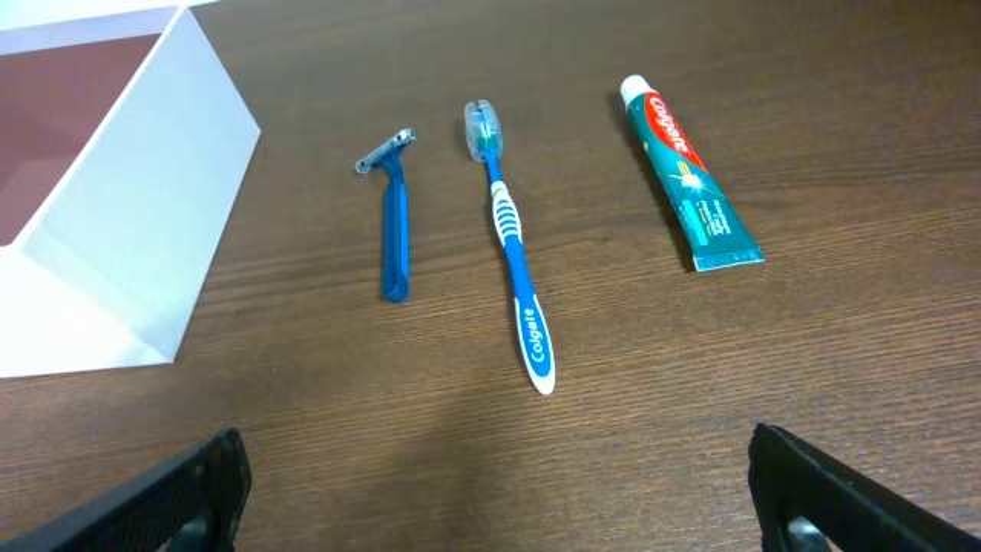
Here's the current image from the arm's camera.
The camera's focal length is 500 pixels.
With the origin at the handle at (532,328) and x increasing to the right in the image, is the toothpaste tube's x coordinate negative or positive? positive
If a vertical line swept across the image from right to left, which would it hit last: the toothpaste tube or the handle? the handle
